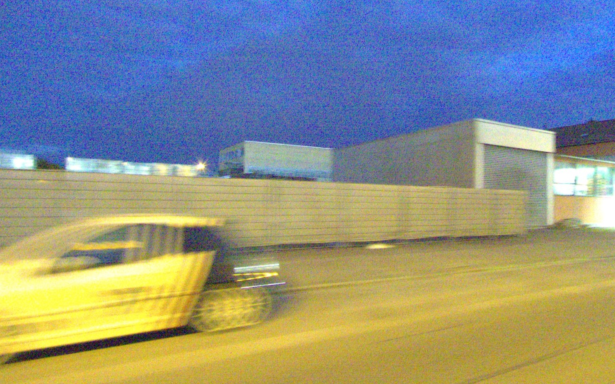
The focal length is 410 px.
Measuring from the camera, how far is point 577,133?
44.5m

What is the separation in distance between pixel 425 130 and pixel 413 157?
1.82 metres

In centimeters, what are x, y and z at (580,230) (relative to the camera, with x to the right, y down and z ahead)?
(1503, 205, 2131)

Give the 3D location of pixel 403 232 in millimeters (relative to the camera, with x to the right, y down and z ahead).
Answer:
(3467, 1404, 14404)

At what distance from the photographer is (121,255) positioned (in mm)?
4725

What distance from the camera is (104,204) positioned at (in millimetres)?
10205

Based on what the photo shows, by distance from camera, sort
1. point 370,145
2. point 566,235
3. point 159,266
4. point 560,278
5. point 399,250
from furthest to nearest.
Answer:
point 370,145
point 566,235
point 399,250
point 560,278
point 159,266

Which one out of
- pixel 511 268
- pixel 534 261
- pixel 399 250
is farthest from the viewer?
pixel 399 250

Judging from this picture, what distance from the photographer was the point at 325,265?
32.2 feet

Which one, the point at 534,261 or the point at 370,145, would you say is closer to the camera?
the point at 534,261

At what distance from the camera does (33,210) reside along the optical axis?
31.4ft

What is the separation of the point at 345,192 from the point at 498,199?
7815mm

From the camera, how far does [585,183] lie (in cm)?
2659

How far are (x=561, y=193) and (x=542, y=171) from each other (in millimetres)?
6537

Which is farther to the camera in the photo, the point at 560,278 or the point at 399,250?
the point at 399,250

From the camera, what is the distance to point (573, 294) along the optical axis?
6813 millimetres

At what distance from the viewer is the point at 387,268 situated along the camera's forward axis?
969 cm

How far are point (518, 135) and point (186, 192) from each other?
18.9m

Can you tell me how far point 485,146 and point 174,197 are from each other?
1629cm

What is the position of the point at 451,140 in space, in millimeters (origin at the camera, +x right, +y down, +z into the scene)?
(7960, -2750, 22002)

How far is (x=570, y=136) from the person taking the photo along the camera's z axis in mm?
44584

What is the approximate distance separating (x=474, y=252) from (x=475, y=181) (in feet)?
29.5

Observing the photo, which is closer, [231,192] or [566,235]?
[231,192]
